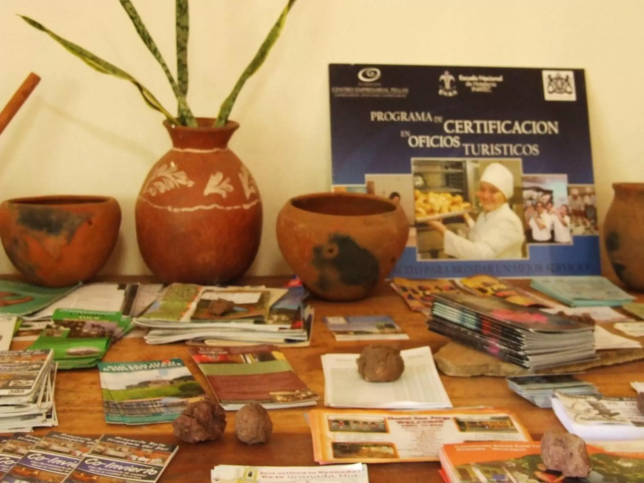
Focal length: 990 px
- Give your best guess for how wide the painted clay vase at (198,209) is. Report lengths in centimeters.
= 18
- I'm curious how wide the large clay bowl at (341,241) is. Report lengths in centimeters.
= 18
